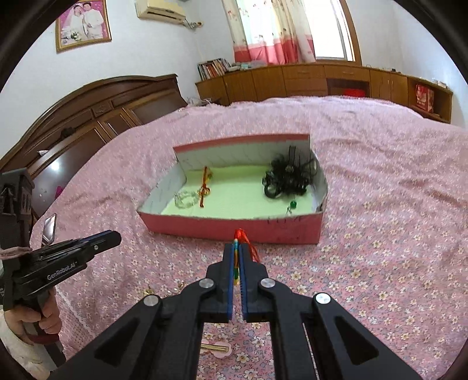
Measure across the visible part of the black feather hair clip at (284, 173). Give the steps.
True size ≈ 6.6 cm
Edges: (271, 166), (307, 185)
Apparent size = √((307 - 271)² + (185 - 166)²) = 41 px
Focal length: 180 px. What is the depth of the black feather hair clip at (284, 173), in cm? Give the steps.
Distance from the camera = focal length · true size / apparent size = 180 · 6.6 / 41 = 29.0 cm
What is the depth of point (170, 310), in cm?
6.4
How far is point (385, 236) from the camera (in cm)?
16.5
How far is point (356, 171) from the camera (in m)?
0.268
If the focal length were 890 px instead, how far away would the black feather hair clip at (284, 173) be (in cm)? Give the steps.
Distance from the camera = focal length · true size / apparent size = 890 · 6.6 / 41 = 143.3 cm
